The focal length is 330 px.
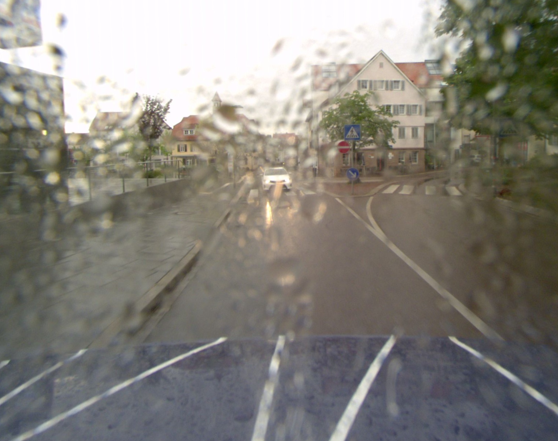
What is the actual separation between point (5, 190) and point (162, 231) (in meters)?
6.53

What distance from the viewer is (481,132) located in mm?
22867

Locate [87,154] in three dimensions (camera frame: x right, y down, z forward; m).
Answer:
(-38.16, -13.29, 65.29)

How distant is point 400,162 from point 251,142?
98.6 feet

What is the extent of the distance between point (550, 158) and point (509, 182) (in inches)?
380

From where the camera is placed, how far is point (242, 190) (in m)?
22.1

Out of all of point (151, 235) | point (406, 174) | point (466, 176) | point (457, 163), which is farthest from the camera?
point (457, 163)

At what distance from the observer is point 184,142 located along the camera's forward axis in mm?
68241

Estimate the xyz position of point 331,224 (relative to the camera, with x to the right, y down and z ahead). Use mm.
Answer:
(1431, 74, 9046)

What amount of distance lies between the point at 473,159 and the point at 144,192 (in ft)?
170

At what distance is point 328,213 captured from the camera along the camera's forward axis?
1101 centimetres

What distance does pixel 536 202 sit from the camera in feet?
34.3

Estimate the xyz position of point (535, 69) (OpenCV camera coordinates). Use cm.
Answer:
(742, -432, 891)

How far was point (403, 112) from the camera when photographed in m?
35.4

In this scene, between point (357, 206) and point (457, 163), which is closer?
point (357, 206)

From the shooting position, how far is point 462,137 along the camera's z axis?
45.2 meters

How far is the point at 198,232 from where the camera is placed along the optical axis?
831 cm

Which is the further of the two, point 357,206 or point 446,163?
point 446,163

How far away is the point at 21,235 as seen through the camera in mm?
6509

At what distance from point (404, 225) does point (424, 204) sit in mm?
4696

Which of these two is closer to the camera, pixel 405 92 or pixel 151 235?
pixel 151 235

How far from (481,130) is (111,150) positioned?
71.9 metres

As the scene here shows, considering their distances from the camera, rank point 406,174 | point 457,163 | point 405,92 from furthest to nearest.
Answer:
1. point 457,163
2. point 405,92
3. point 406,174
